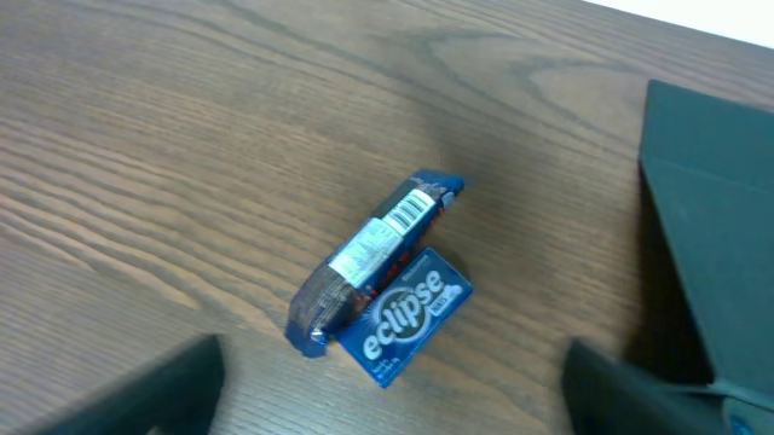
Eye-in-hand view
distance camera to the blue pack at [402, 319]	8.7 inches
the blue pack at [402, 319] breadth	1.4 inches
